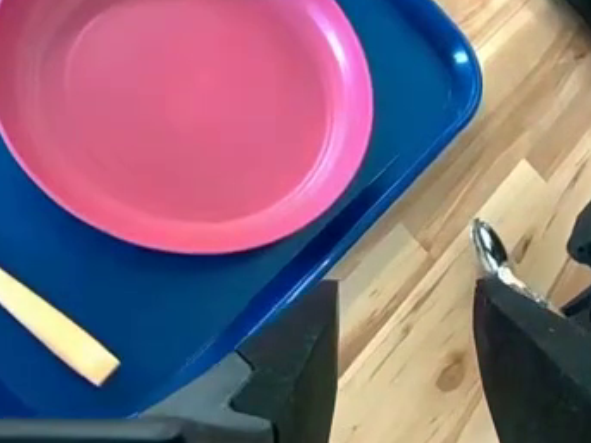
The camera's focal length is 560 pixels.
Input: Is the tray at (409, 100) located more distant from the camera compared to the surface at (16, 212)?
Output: yep
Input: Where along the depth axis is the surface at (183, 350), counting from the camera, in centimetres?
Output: 37.1 cm
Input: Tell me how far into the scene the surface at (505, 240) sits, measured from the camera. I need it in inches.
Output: 18.3 in
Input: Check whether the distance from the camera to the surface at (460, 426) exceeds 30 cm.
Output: yep
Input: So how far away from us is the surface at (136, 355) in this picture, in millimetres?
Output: 362 mm
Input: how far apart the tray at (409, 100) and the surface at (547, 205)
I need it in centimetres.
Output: 16.1 cm
